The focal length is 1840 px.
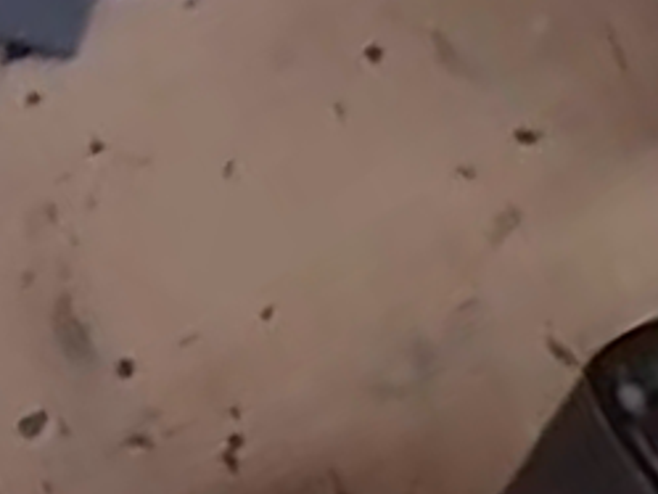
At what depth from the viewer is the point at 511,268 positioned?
1.046 ft

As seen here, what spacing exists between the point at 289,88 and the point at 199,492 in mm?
73

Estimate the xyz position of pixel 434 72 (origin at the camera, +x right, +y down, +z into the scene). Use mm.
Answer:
(18, -30, 329)

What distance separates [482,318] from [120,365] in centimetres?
6.1

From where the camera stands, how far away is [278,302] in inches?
12.29

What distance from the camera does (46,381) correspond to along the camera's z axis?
0.30 metres

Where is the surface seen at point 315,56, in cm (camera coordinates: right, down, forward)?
(-0.3, -3.3, 32.6)

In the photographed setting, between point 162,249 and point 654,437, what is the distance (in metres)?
0.13

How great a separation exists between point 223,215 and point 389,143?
0.03 m

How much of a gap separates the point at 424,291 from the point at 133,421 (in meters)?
0.05

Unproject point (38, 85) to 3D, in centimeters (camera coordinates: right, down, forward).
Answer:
(-5.0, -2.8, 31.8)

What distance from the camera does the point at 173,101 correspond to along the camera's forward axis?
320 millimetres

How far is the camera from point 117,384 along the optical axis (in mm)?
304

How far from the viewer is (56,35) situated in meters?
0.31

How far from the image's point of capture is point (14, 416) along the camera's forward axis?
11.80 inches

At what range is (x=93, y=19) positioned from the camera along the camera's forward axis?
1.054ft

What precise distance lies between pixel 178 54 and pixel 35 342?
5.8 centimetres

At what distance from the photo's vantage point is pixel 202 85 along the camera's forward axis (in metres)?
0.32
